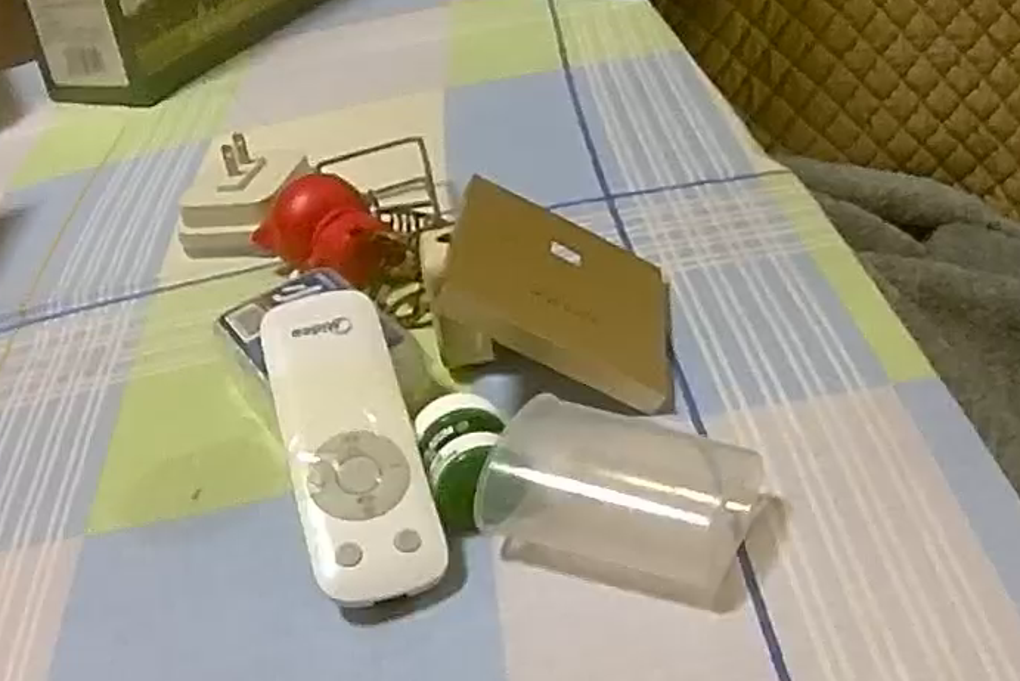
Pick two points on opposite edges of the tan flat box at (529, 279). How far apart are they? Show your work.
True size: about 8.7 cm
Endpoints: (451, 242), (667, 345)
Size in the image = sqrt((667 - 451)^2 + (345 - 242)^2) = 239 px
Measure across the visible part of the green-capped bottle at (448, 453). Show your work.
True size: about 3.6 cm
Endpoints: (435, 500), (467, 394)
Size in the image = sqrt((467 - 435)^2 + (500 - 394)^2) = 111 px
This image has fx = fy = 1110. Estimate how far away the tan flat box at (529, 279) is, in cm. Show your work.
Depth = focal length * true size / size in the image = 1110 * 8.7 / 239 = 40.4 cm
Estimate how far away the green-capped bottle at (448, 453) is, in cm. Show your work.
Depth = focal length * true size / size in the image = 1110 * 3.6 / 111 = 36.0 cm
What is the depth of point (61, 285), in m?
0.524
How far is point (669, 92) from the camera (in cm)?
60.0
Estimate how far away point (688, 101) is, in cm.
58.9
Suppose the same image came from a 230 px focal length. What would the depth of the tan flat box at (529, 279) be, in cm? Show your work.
Depth = focal length * true size / size in the image = 230 * 8.7 / 239 = 8.4 cm
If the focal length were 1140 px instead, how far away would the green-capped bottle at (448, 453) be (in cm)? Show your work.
Depth = focal length * true size / size in the image = 1140 * 3.6 / 111 = 37.0 cm
